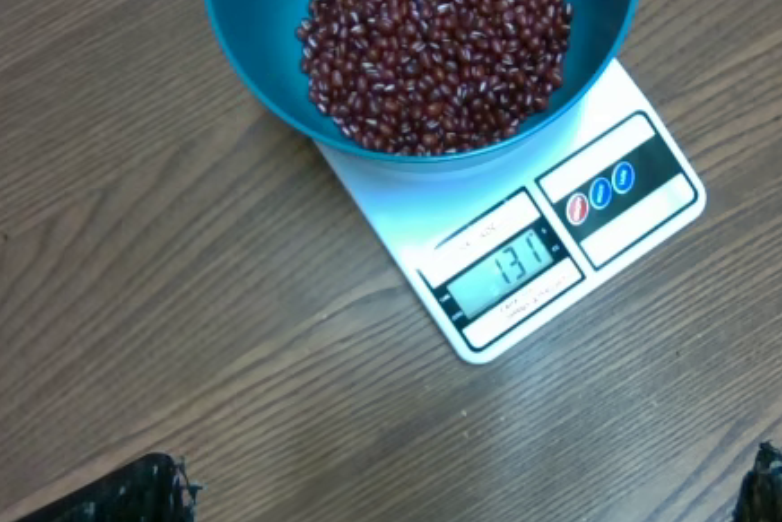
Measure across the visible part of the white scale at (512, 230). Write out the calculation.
Real span: about 15.2 cm
Edges: (396, 259), (643, 94)
Span in the image = sqrt((643 - 396)^2 + (259 - 94)^2) = 297 px
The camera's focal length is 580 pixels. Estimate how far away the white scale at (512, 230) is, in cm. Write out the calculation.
Depth = focal length * real span / span in the image = 580 * 15.2 / 297 = 29.7 cm
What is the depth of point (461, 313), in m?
0.29
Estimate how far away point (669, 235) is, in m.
0.31
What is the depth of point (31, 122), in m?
0.32
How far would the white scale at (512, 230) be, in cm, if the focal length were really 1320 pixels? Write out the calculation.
Depth = focal length * real span / span in the image = 1320 * 15.2 / 297 = 67.6 cm
